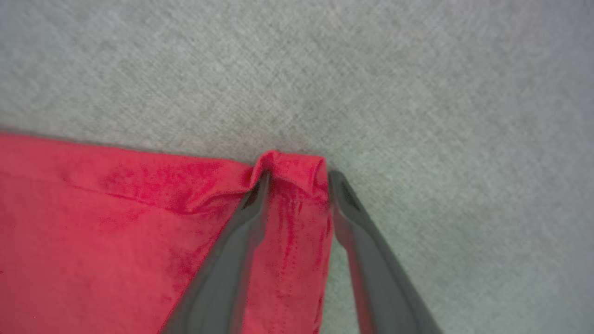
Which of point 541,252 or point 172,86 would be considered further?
point 541,252

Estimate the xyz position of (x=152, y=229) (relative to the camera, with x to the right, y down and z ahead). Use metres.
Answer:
(-0.061, 0.028, 0.095)

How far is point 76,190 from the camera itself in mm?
92

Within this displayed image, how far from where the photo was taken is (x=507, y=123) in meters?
0.093

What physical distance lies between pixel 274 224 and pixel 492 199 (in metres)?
0.099

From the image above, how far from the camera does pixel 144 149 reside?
3.15 inches

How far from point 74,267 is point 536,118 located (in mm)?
217

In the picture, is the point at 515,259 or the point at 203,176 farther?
the point at 515,259

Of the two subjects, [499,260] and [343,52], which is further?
[499,260]

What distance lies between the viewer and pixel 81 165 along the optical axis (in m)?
0.084

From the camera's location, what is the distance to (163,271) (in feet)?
0.328

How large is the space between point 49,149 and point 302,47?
0.100 m

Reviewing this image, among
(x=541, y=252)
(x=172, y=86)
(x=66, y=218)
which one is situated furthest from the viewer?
(x=541, y=252)

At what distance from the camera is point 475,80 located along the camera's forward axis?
86 millimetres

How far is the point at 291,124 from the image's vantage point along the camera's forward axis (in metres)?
0.081

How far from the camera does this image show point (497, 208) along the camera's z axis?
0.103 metres

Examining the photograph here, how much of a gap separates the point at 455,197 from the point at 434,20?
71 mm

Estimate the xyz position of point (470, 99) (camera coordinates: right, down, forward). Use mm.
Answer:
(69, -25, 88)

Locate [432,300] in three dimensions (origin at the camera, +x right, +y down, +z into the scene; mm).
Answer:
(70, 70, 112)

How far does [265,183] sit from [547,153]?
13.0 centimetres

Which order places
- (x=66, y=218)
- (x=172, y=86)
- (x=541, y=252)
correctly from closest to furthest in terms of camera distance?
1. (x=172, y=86)
2. (x=66, y=218)
3. (x=541, y=252)

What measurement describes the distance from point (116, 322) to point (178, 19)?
0.135 metres

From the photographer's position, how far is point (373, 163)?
0.088m
